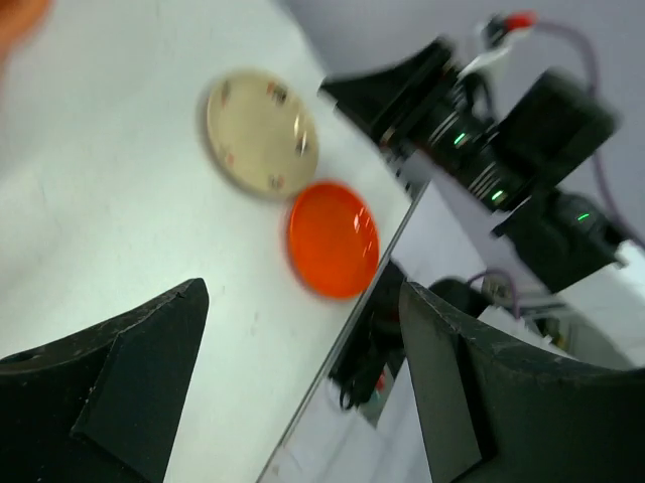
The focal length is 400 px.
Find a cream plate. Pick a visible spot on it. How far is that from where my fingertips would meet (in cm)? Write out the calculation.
Where the fingertips would meet: pixel (300, 289), depth ≈ 14.9 cm
Cream plate: pixel (263, 138), depth ≈ 45.9 cm
Forward = object depth - fingertip depth = 45.9 - 14.9 = 31.0 cm
Right of the fingertips ≈ -5.4 cm
Down from the fingertips ≈ -14.1 cm
Straight-line distance = √(forward² + right² + down²) = √(31.0² + (-5.4)² + (-14.1)²) = 34.5 cm
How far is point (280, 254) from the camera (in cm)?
45.3
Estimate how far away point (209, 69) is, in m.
0.429
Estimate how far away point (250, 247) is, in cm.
42.8
